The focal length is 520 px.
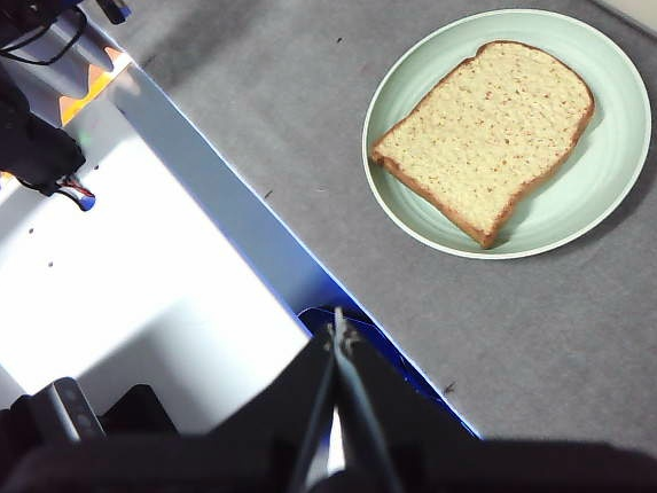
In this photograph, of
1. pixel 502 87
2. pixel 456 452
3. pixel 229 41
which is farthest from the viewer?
pixel 229 41

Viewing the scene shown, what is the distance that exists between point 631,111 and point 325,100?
0.785 feet

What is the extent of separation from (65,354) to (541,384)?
387 millimetres

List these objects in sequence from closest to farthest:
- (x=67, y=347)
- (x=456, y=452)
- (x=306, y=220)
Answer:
(x=456, y=452), (x=306, y=220), (x=67, y=347)

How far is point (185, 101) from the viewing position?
1.675ft

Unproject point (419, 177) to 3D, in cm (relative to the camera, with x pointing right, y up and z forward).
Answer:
(6.7, 5.2, 38.1)

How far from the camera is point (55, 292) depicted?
481 mm

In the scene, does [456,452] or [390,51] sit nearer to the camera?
[456,452]

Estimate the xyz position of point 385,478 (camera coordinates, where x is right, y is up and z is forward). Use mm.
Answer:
(8, -34, 76)

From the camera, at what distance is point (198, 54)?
52.3 centimetres

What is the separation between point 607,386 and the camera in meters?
0.327

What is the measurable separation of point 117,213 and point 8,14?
185 mm

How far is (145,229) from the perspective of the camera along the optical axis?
47.2 cm

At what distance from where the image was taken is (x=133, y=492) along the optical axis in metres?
0.053

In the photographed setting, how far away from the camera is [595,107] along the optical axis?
1.198ft

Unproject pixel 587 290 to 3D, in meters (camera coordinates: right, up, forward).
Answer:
(0.173, -0.030, 0.345)

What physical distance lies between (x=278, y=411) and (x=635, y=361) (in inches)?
12.42

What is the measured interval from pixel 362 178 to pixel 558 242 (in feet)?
0.521

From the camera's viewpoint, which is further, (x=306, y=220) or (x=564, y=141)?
(x=306, y=220)

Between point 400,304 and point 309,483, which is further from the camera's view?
point 400,304

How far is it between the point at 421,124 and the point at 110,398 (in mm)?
335

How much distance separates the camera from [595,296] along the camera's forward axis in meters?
0.342

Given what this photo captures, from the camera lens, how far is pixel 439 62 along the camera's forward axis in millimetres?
416
